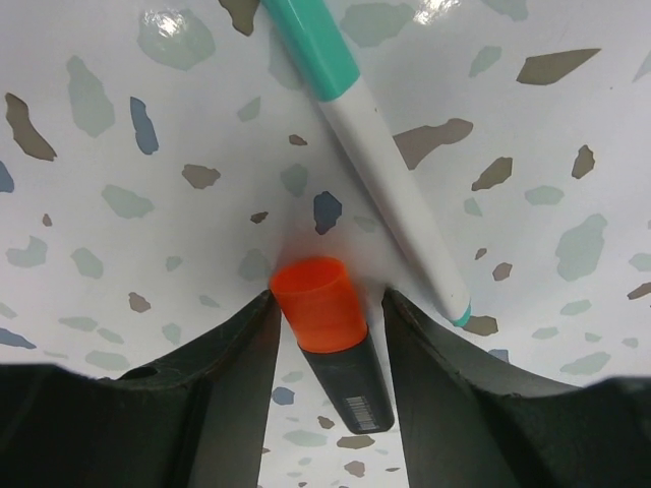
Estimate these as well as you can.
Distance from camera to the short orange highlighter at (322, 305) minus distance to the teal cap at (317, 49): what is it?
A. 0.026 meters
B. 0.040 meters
B
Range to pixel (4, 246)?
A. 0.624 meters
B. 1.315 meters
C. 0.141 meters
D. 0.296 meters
C
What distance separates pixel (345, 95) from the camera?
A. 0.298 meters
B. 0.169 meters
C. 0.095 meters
C
